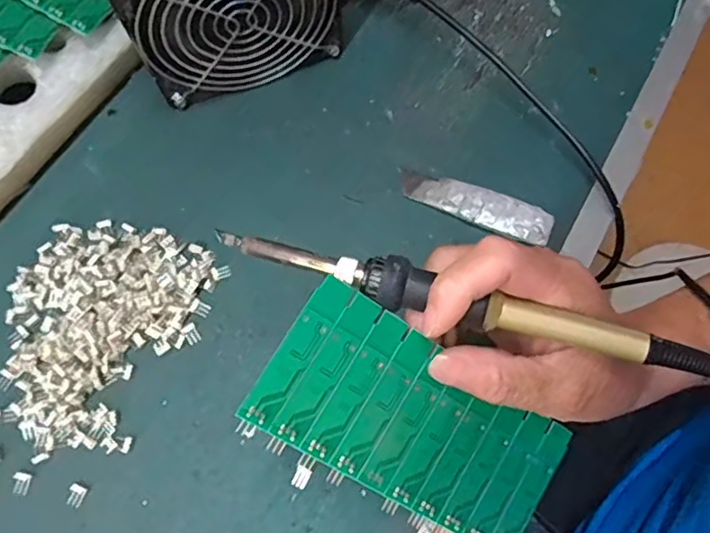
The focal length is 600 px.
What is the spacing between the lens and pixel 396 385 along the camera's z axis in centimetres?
24.9

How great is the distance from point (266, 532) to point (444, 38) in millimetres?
324

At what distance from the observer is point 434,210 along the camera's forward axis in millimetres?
366

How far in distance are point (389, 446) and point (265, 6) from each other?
0.25 meters

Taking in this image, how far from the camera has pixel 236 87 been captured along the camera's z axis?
388mm

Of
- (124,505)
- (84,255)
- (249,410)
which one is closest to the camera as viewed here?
(249,410)

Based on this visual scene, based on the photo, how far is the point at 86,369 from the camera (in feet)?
1.11

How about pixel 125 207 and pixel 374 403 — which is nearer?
pixel 374 403

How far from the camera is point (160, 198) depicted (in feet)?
1.23

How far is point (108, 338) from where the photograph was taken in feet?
1.12

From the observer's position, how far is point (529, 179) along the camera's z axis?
37.3cm

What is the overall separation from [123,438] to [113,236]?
114 mm

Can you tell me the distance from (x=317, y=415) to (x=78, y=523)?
0.16 metres

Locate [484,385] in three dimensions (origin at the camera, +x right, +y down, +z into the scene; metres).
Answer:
(0.052, 0.047, 0.240)

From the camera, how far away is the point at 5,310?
35.2 cm

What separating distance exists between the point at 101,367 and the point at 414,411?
0.596ft

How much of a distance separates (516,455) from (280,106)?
254 mm

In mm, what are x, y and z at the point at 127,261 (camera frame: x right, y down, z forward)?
(-128, -4, 355)

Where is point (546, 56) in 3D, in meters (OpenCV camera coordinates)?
(0.132, -0.145, 0.399)

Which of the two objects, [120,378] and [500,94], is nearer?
[120,378]

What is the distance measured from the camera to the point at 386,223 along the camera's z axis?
0.37 metres

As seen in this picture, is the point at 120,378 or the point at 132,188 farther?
the point at 132,188

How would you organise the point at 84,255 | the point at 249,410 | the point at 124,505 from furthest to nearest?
the point at 84,255 > the point at 124,505 > the point at 249,410
